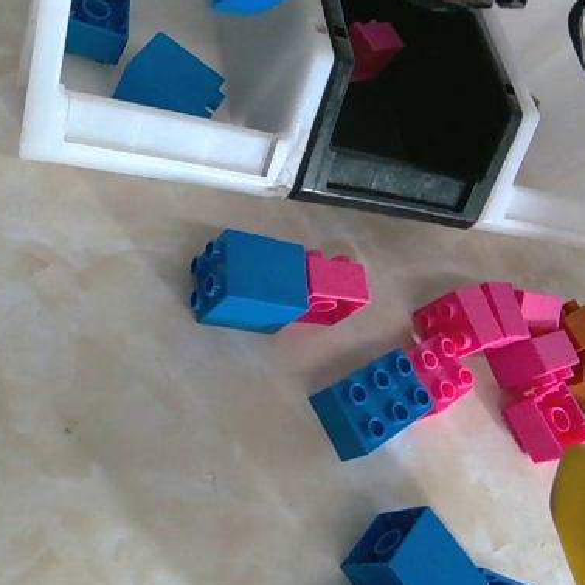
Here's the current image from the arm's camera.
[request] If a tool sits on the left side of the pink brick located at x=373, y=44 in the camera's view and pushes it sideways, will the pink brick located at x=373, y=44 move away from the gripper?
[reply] yes
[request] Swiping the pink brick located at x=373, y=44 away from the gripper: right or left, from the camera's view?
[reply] right
